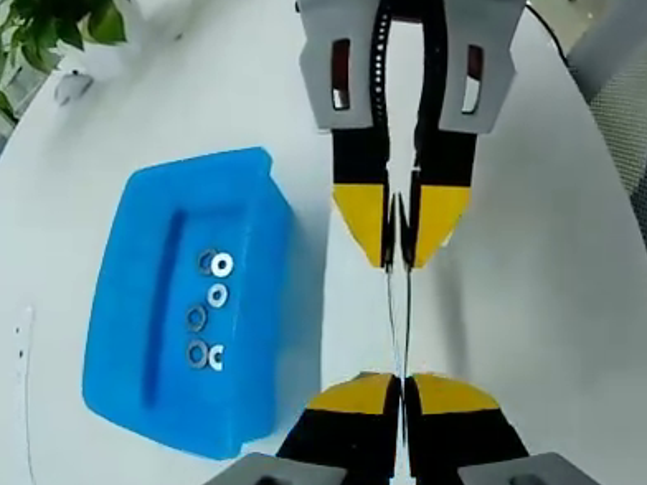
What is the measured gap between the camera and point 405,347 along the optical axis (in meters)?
0.178

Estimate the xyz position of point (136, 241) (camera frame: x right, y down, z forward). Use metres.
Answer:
(-0.137, 0.002, 0.227)

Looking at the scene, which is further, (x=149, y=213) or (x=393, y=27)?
(x=393, y=27)

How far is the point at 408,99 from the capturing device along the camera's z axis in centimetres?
25.1

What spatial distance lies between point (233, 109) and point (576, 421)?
0.357 metres

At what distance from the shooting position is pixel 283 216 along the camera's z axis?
0.222m

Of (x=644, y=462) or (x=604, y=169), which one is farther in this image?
(x=604, y=169)

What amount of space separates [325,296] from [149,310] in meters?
0.134

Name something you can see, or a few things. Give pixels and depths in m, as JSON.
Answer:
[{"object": "thin metal tweezers", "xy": [396, 317], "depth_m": 0.187}]

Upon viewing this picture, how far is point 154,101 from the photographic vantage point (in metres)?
0.370

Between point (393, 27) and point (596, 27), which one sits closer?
point (596, 27)

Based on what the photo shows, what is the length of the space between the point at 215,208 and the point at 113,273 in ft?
0.296

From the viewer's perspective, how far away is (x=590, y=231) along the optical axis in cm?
16.7

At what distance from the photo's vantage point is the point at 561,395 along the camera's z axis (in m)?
0.139

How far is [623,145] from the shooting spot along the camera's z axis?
213 millimetres

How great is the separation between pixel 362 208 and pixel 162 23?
63.0cm

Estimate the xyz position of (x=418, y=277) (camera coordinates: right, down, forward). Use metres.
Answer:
(0.053, 0.020, 0.192)

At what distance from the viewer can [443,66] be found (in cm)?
10.9
